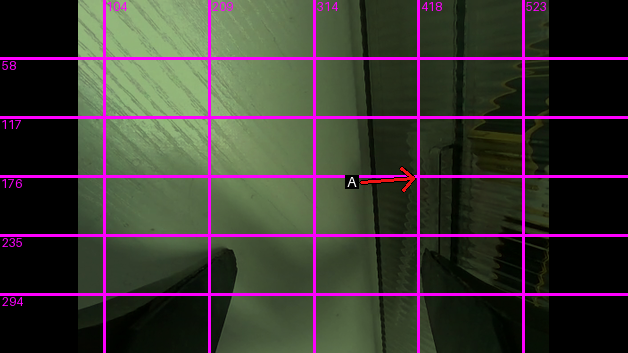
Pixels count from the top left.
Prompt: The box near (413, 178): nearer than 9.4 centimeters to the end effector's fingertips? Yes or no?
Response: yes

